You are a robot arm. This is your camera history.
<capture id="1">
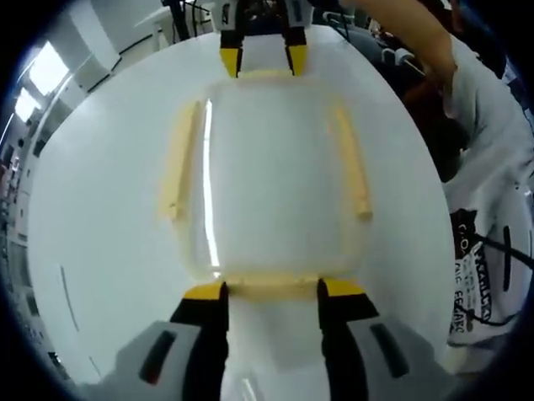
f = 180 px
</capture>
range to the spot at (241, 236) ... 12.9 centimeters
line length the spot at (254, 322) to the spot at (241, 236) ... 6.9 centimeters
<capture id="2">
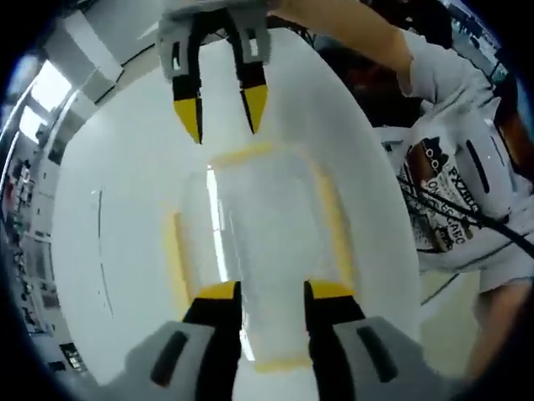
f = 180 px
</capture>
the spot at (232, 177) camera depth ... 24.2 centimeters
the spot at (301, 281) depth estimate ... 19.8 centimeters
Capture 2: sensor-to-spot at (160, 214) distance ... 24.3 centimeters
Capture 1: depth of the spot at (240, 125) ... 15.5 centimeters
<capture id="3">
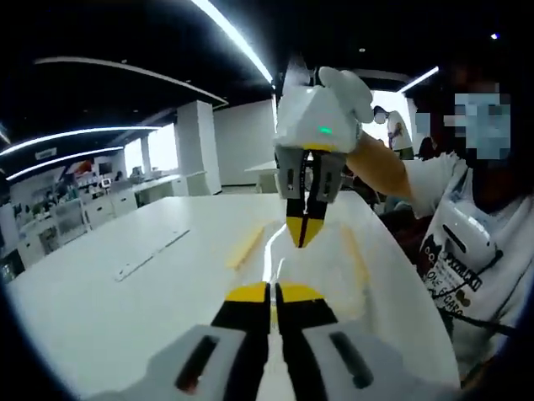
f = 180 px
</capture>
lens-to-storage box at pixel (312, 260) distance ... 31.9 centimeters
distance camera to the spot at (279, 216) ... 57.0 centimeters
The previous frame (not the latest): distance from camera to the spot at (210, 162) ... 25.4 centimeters
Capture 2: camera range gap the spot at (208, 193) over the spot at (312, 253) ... 3.6 centimeters
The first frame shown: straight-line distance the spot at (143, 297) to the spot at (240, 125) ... 18.7 centimeters
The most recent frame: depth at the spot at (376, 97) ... 355.6 centimeters
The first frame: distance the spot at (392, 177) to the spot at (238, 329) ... 18.8 centimeters
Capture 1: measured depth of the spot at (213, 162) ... 14.6 centimeters
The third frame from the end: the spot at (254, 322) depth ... 11.2 centimeters
